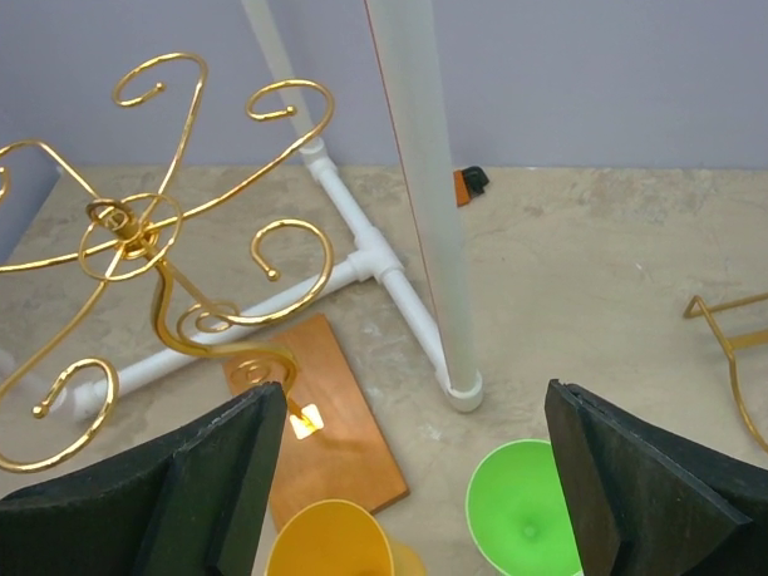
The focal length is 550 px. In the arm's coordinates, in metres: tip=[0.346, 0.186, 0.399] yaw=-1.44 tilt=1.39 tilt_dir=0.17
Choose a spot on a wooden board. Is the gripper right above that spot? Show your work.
Wooden board: at (336, 463)
Spot straight below the gripper: (482, 522)
Offset right in the image ≈ -0.140 m
Offset up in the image ≈ 0.074 m
Image right, in the arm's axes = (cos(yaw), sin(yaw)) = (cos(-1.44), sin(-1.44)) = (0.130, -0.991)
Image up, in the arm's axes = (-sin(yaw), cos(yaw)) = (0.991, 0.130)
Move = offset right × image right + offset up × image up = -0.140 × (0.130, -0.991) + 0.074 × (0.991, 0.130) = (0.055, 0.148) m
New position = tip + move = (0.346, 0.186) + (0.055, 0.148) = (0.401, 0.334) m
Length of the move = √(0.055² + 0.148²) = 0.158 m
Lined up (within 0.02 m)? 0.158 ≥ 0.02, so no
